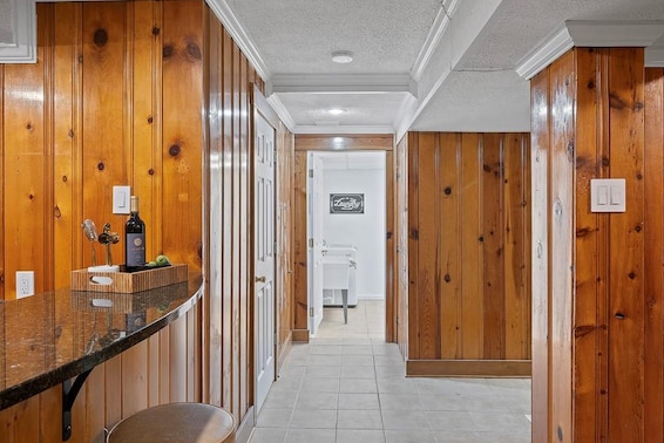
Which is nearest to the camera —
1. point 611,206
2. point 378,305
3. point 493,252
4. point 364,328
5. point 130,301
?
point 130,301

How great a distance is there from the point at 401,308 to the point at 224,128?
2.93 meters

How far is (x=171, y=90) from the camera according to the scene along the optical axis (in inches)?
79.8

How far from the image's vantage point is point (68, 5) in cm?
206

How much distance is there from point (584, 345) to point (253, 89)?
2.26 metres

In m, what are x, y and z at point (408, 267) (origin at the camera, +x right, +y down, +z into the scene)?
(0.66, 0.40, 4.13)

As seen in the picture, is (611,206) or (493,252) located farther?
(493,252)

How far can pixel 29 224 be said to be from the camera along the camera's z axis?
6.92ft

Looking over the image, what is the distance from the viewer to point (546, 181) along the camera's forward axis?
6.78ft

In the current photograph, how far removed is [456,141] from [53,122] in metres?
3.03

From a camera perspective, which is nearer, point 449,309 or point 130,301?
point 130,301

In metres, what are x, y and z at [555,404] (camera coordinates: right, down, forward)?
(0.93, 0.76, 1.97)

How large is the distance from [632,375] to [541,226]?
678mm

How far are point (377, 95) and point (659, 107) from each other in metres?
1.97

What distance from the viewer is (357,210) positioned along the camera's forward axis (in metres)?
8.20

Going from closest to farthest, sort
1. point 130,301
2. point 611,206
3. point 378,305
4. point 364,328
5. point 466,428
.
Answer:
point 130,301
point 611,206
point 466,428
point 364,328
point 378,305

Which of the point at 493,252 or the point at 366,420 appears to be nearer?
the point at 366,420

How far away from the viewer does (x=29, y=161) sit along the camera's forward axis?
2105mm

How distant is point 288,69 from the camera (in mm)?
3267

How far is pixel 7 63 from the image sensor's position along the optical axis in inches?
82.8

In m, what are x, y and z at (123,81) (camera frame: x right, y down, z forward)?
(-0.89, -0.60, 2.05)

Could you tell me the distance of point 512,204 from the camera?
404cm

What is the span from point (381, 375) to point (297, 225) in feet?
6.00
